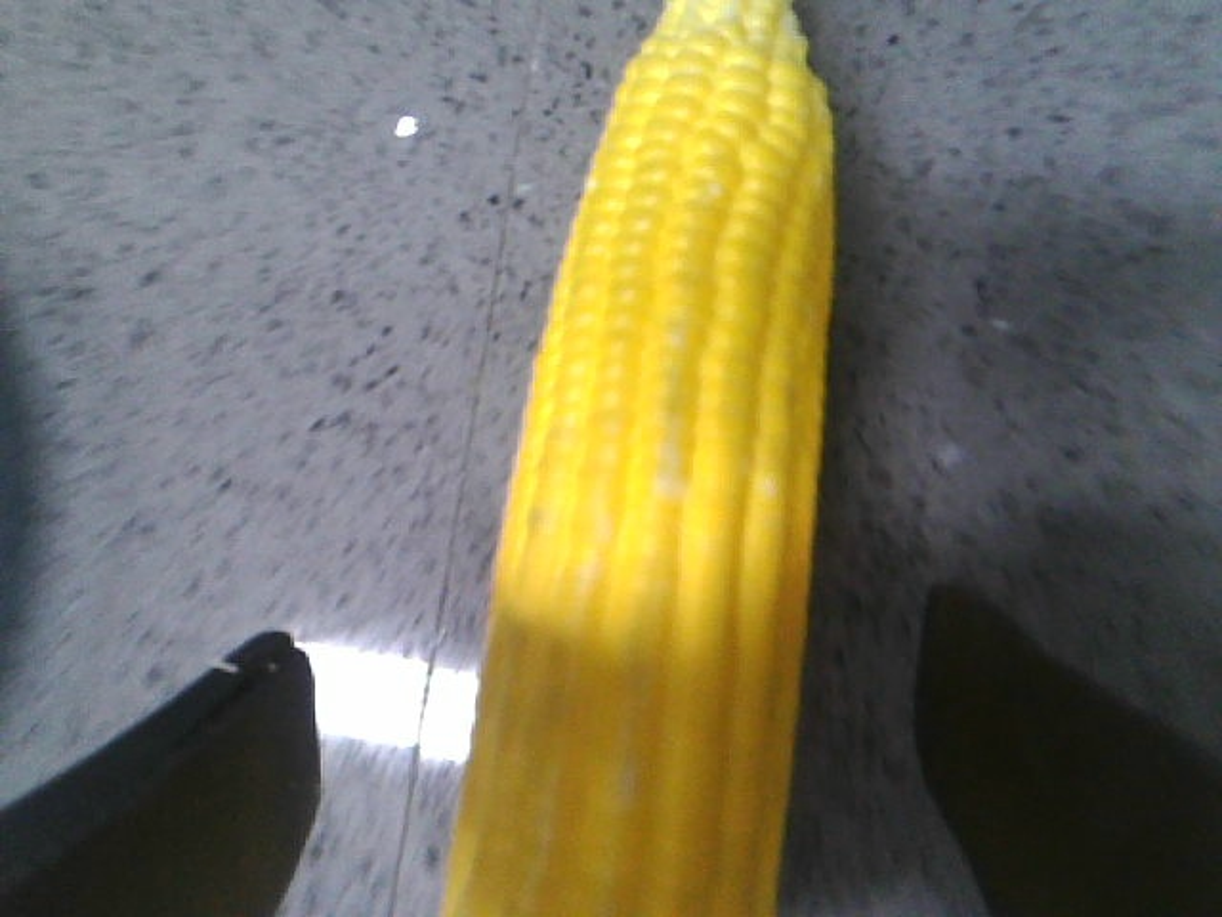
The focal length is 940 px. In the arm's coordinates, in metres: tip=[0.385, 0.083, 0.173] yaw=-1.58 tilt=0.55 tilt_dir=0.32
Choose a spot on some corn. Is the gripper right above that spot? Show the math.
Corn: at (625, 793)
Spot straight below the gripper: (640, 688)
Gap right in the image ~ -0.002 m
Gap up in the image ~ -0.013 m
Image right, in the arm's axes = (cos(yaw), sin(yaw)) = (cos(-1.58), sin(-1.58)) = (-0.009, -1.000)
Image up, in the arm's axes = (-sin(yaw), cos(yaw)) = (1.000, -0.009)
Move = gap right * image right + gap up * image up = -0.002 * (-0.009, -1.000) + (-0.013) * (1.000, -0.009) = (-0.013, 0.002) m
New position = tip + move = (0.385, 0.083) + (-0.013, 0.002) = (0.372, 0.085) m
Distance to move = sqrt((-0.013)**2 + 0.002**2) = 0.013 m
Lined up (within 0.02 m)? 0.013 < 0.02, so yes
